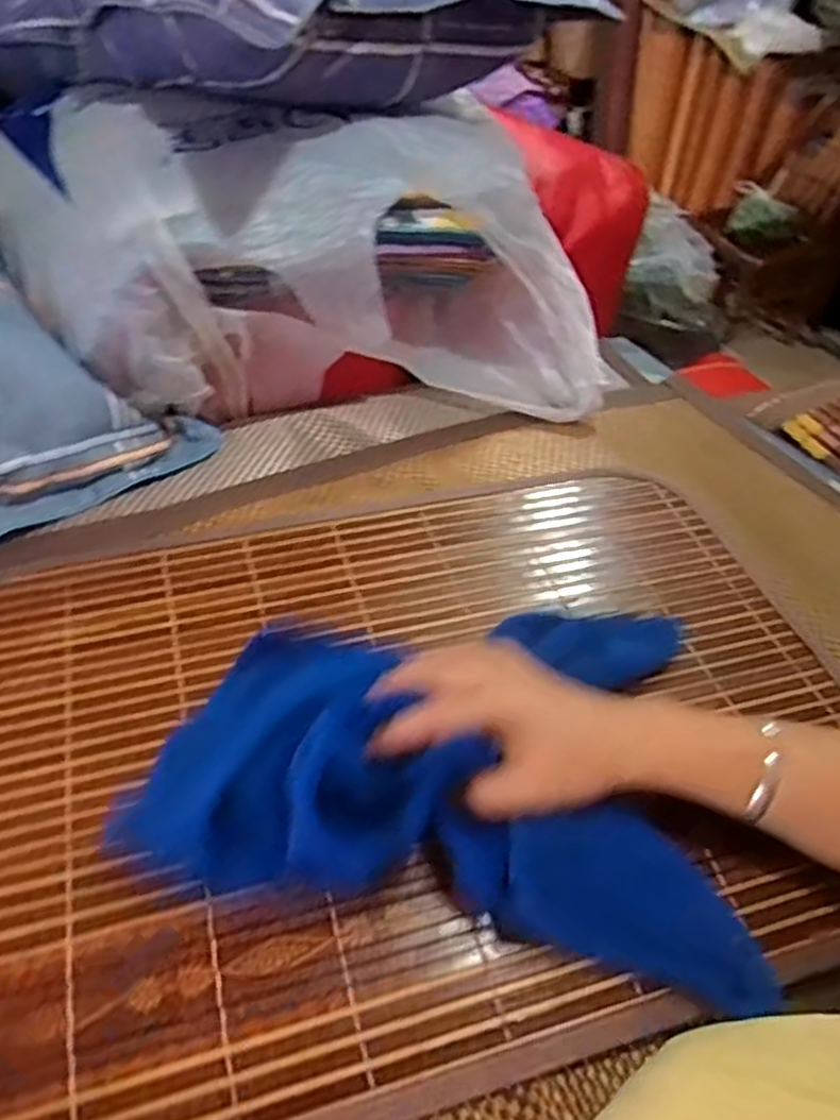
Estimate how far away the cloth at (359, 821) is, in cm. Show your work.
Endpoints: (104, 829), (781, 992)
Physical size: about 42.2 cm
Size in the image = sqrt((781 - 104)^2 + (992 - 829)^2) = 696 px
Focal length: about 800 px
Distance from the camera = focal length * physical size / size in the image = 800 * 42.2 / 696 = 48.5 cm
